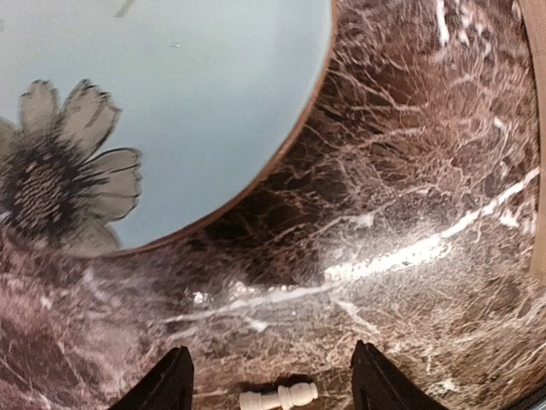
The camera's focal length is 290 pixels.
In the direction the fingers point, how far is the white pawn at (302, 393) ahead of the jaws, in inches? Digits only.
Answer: 1.0
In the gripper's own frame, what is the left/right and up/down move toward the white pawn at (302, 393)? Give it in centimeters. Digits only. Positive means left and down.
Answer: -1.9, 7.0
